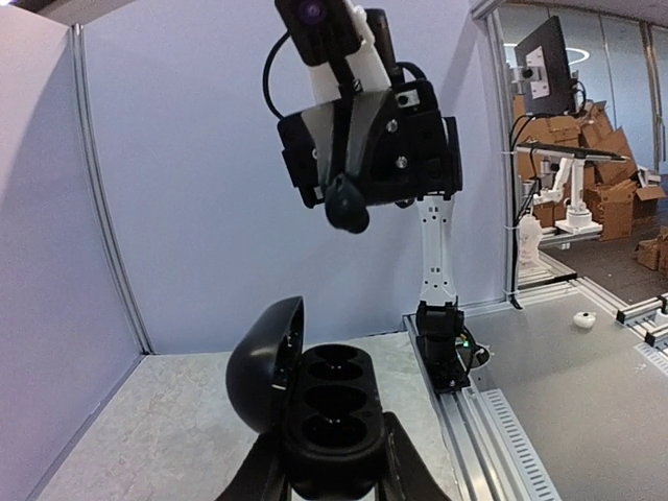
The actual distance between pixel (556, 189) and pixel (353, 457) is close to 134.3 centimeters.
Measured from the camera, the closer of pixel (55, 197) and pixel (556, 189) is pixel (55, 197).
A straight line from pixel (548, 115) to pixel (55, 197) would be 114.7 centimeters long.
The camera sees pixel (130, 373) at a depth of 78.2 centimeters.
